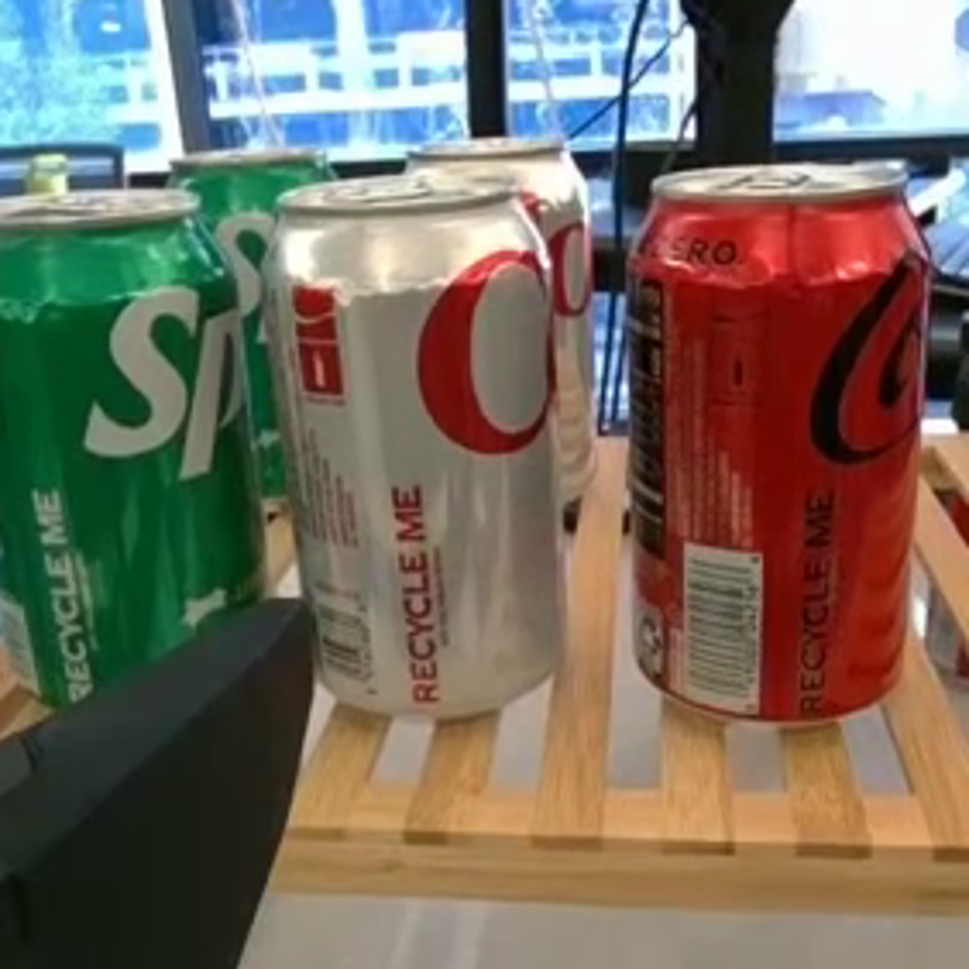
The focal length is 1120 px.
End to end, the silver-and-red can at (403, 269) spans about 12.2 centimeters.
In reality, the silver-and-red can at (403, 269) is 5.7 centimeters wide.
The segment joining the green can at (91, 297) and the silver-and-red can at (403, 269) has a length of 6.7 centimeters.
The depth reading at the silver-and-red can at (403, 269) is 22.7 centimeters.
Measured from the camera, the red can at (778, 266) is 21.8 centimeters away.
